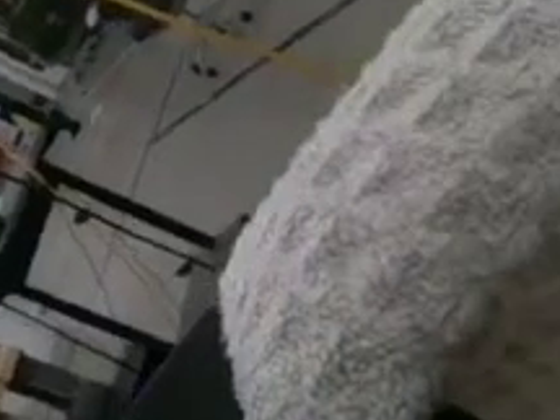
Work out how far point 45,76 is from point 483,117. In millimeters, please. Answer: 5156 millimeters
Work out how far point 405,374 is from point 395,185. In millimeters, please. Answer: 16 millimeters
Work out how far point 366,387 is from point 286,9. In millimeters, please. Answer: 4618 millimeters
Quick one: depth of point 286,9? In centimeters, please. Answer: 455.8 centimeters
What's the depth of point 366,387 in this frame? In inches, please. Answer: 2.9 inches
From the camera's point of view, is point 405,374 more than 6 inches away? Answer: no
